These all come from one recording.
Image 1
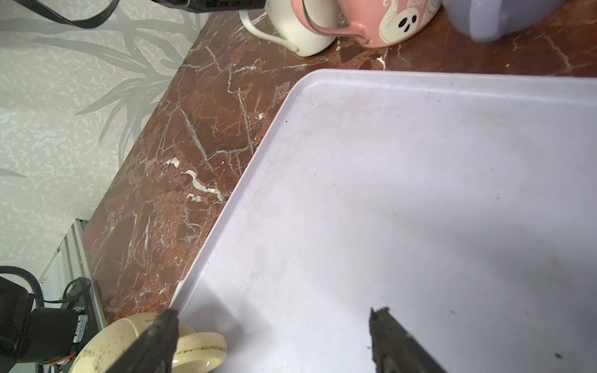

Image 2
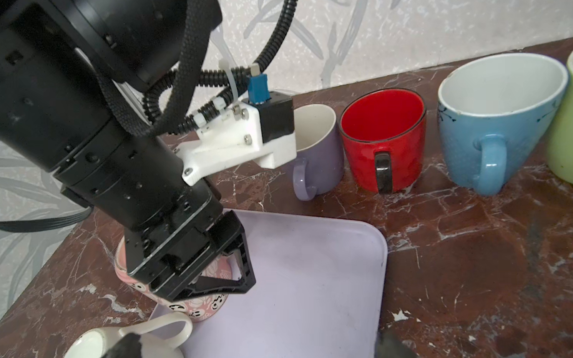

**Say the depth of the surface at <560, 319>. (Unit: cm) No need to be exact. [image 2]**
22 centimetres

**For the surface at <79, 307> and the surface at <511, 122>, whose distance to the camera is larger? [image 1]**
the surface at <79, 307>

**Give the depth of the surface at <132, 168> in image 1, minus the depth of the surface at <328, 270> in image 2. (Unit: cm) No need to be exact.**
21 centimetres

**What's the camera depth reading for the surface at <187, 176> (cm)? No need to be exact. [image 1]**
38 centimetres

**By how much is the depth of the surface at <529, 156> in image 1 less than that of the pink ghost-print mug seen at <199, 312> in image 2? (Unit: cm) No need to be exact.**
12 centimetres

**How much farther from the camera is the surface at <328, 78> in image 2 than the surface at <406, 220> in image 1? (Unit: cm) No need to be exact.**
39 centimetres

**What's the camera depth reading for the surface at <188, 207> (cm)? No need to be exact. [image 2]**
15 centimetres

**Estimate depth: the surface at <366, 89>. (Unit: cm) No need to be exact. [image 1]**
25 centimetres

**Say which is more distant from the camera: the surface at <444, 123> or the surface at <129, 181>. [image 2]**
the surface at <444, 123>

